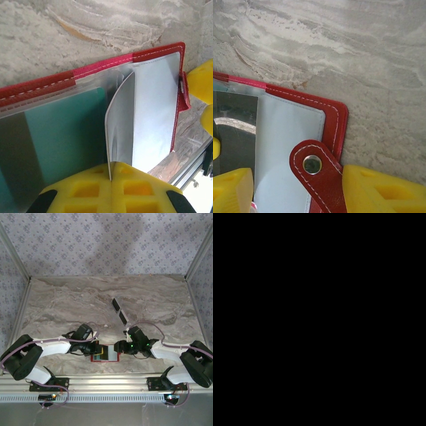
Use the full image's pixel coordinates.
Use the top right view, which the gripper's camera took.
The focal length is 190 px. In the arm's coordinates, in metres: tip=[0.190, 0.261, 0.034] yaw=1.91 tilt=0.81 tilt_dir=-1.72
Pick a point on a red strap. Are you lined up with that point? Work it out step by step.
Red strap: at (322, 181)
Going straight down, the gripper lands at: (306, 170)
Gap right in the picture ≈ 0.006 m
Gap up in the picture ≈ -0.005 m
Picture right, in the arm's axes = (cos(yaw), sin(yaw)) = (cos(1.91), sin(1.91)) = (-0.333, 0.943)
Picture up, in the arm's axes = (-sin(yaw), cos(yaw)) = (-0.943, -0.333)
Move = gap right · picture right + gap up · picture up = 0.006 · (-0.333, 0.943) + (-0.005) · (-0.943, -0.333) = (0.003, 0.007) m
New position = tip + move = (0.190, 0.261) + (0.003, 0.007) = (0.193, 0.268) m
Length of the move = √(0.003² + 0.007²) = 0.008 m
Lined up (within 0.02 m)? 0.008 < 0.02, so yes
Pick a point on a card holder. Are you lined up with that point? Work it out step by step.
Card holder: at (334, 113)
Going straight down, the gripper lands at: (306, 170)
Gap right in the picture ≈ 0.009 m
Gap up in the picture ≈ 0.030 m
Picture right, in the arm's axes = (cos(yaw), sin(yaw)) = (cos(1.91), sin(1.91)) = (-0.333, 0.943)
Picture up, in the arm's axes = (-sin(yaw), cos(yaw)) = (-0.943, -0.333)
Move = gap right · picture right + gap up · picture up = 0.009 · (-0.333, 0.943) + 0.030 · (-0.943, -0.333) = (-0.031, -0.002) m
New position = tip + move = (0.190, 0.261) + (-0.031, -0.002) = (0.159, 0.259) m
Length of the move = √((-0.031)² + (-0.002)²) = 0.031 m
Lined up (within 0.02 m)? 0.031 ≥ 0.02, so no
